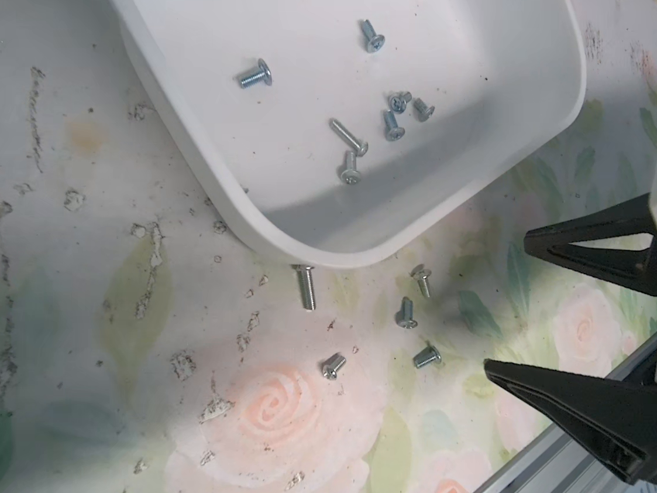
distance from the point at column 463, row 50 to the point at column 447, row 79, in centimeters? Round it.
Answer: ~3 cm.
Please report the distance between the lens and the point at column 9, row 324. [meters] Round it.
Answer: ~0.17 m.
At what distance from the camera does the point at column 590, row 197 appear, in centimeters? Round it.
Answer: ~33 cm.
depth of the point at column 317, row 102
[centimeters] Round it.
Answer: ~23 cm.
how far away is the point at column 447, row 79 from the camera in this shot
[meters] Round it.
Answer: ~0.27 m.
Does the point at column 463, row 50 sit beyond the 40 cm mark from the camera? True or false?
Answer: False.
